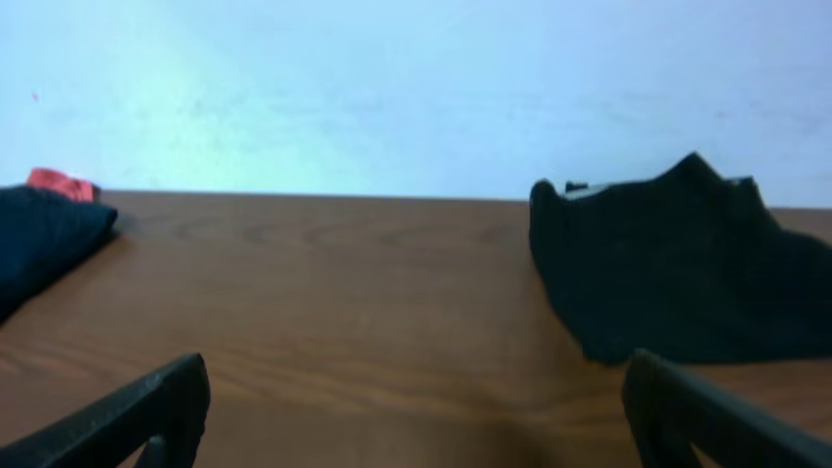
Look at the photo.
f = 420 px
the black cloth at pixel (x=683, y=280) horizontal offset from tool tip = right 272 mm
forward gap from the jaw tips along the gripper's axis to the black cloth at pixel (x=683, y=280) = 296 mm
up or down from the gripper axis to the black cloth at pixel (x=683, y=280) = down
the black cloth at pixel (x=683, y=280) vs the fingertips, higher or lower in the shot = higher
